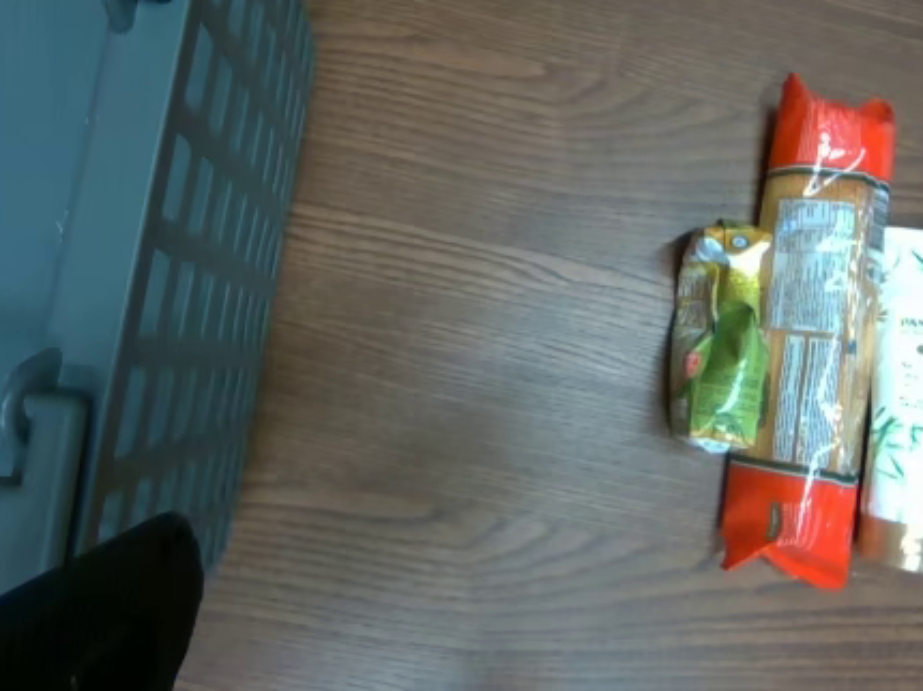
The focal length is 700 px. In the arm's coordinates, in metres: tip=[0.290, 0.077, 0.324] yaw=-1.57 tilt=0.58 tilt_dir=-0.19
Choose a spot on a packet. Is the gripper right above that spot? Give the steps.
Packet: at (715, 333)
Going straight down, the gripper lands at: (484, 422)
Offset right in the picture ≈ 0.127 m
Offset up in the picture ≈ 0.053 m
Picture right, in the arm's axes = (cos(yaw), sin(yaw)) = (cos(-1.57), sin(-1.57)) = (0.001, -1.000)
Picture up, in the arm's axes = (-sin(yaw), cos(yaw)) = (1.000, 0.001)
Move = offset right × picture right + offset up × picture up = 0.127 × (0.001, -1.000) + 0.053 × (1.000, 0.001) = (0.053, -0.127) m
Goal = tip + move = (0.290, 0.077) + (0.053, -0.127) = (0.343, -0.050) m
Distance to move = √(0.053² + (-0.127)²) = 0.138 m
Lined up (within 0.02 m)? 0.138 ≥ 0.02, so no
